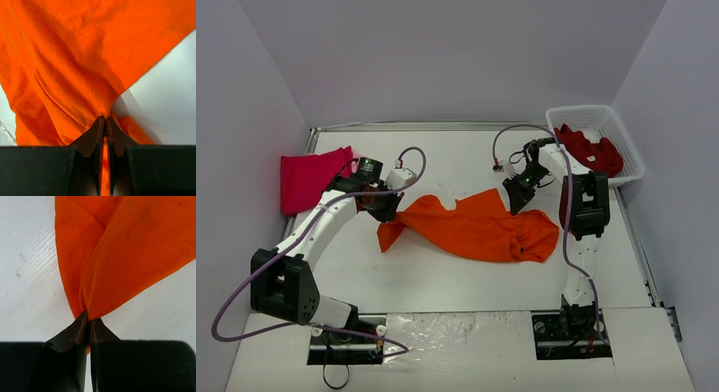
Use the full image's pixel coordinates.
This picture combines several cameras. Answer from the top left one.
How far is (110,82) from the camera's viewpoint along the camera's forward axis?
6.05 inches

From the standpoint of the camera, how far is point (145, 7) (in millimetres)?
111

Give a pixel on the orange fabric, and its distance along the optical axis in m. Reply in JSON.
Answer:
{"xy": [74, 61], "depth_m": 0.156}

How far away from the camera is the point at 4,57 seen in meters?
0.218

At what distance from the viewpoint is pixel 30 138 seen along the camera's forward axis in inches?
8.36

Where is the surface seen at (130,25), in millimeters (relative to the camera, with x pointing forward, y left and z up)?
(122, -25, 56)

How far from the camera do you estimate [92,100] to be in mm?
154

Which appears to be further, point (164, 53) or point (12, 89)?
point (12, 89)

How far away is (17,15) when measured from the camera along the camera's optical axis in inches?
6.21

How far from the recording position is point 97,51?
14.6 centimetres

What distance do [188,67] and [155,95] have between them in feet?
0.115

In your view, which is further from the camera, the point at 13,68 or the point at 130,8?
the point at 13,68

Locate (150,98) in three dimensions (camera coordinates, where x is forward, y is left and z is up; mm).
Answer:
(143, -47, -1)

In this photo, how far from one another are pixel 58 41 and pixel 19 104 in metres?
0.112

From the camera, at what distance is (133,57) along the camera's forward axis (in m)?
0.133

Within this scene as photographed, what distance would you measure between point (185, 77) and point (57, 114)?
5.23 inches

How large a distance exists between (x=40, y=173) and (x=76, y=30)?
0.449ft

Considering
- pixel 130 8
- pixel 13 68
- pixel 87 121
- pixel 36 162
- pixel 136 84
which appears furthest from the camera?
pixel 13 68
